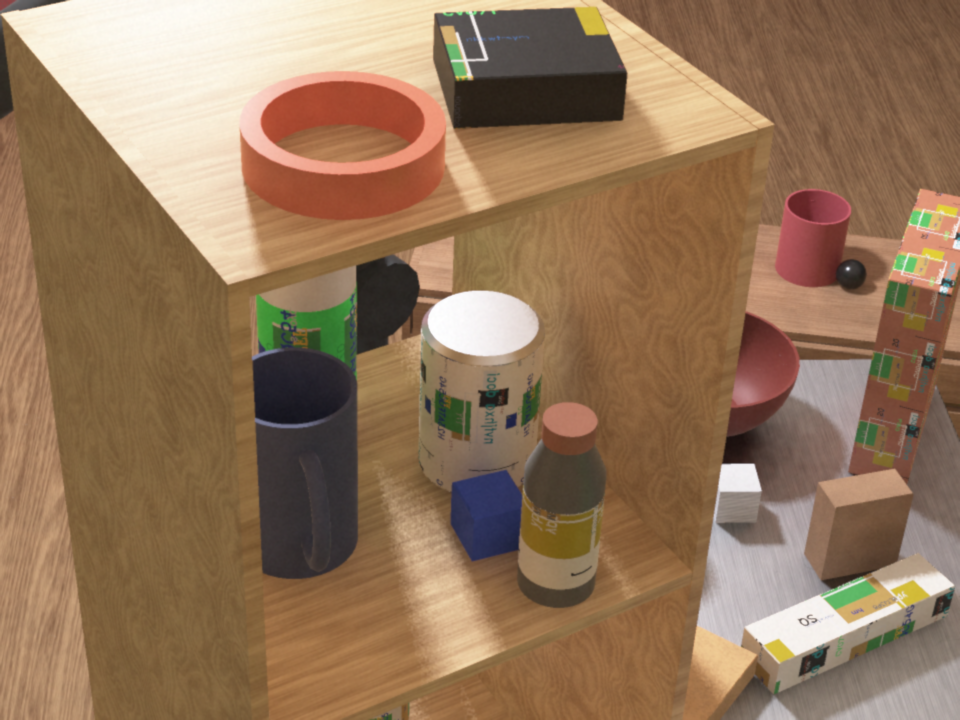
Input: Give the depth of the box at column 910, row 338 relative to the camera. Measure in m.
Output: 1.54
Input: How far away from the viewer does the cube at column 737, row 494 sit in m?
Output: 1.56
Input: From where this photo was taken, how far away is the can at column 479, row 387 in m?
Output: 1.07
Input: Pixel column 634, row 239 and pixel column 824, row 670: how much farther off is the second one in m?
Output: 0.41
Input: Please compare pixel column 343, row 122 and pixel column 866, row 456 and say which is nearer to the camera.
Output: pixel column 343, row 122
Input: Q: distance between the cube at column 737, row 494 and the box at column 910, row 338 in m?
Output: 0.20
Input: How far is the can at column 479, row 387 to pixel column 866, row 456 in m?
Output: 0.66
Input: Given pixel column 906, row 502 and pixel column 414, row 129, return the one farther from the camera.
Output: pixel column 906, row 502
